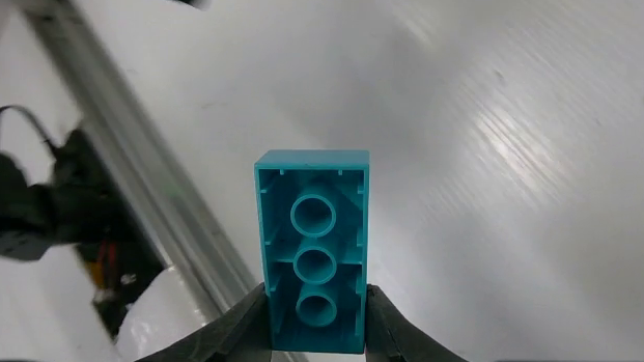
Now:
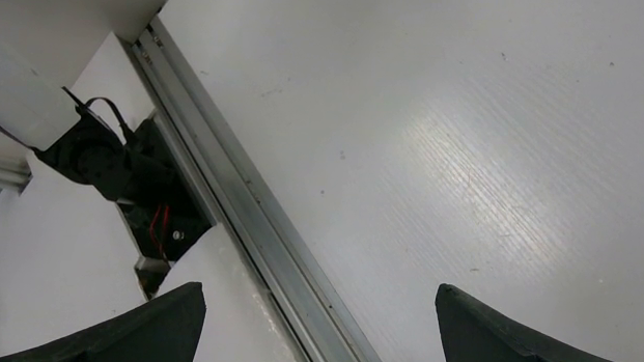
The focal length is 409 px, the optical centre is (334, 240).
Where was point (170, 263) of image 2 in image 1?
[127, 306]
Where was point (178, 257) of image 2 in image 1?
[134, 300]
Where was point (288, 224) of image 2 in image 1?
[249, 268]
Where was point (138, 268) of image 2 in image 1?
[96, 301]
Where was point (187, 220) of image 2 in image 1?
[137, 257]
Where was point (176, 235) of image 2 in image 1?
[126, 280]
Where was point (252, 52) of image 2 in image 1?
[184, 44]
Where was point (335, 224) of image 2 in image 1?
hidden
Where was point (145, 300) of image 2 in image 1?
[109, 341]
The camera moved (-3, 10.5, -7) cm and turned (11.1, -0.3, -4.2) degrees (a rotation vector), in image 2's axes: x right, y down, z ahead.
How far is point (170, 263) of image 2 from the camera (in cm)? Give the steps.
Same point in image 1: (127, 306)
Lens distortion: small
Corrected for the turn = (127, 306) rotated by (-11.1, 0.3, 4.2) degrees = (112, 374)
Shift in y = 374 - 263 = 111 px
Pixels from centre = 374 - 240 = 134 px
Depth = (focal length * move down - pixels from centre * move ahead) / shift = (409 * 10.5 - 134 * (-7)) / 111 = (4294.5 - (-938)) / 111 = 5232.5 / 111 = 47.1 cm
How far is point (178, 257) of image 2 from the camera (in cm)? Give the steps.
Same point in image 1: (134, 300)
Lens distortion: small
Corrected for the turn = (134, 300) rotated by (-11.1, 0.3, 4.2) degrees = (121, 368)
Shift in y = 368 - 257 = 111 px
Pixels from centre = 368 - 240 = 128 px
Depth = (focal length * move down - pixels from centre * move ahead) / shift = (409 * 10.5 - 128 * (-7)) / 111 = (4294.5 - (-896)) / 111 = 5190.5 / 111 = 46.8 cm
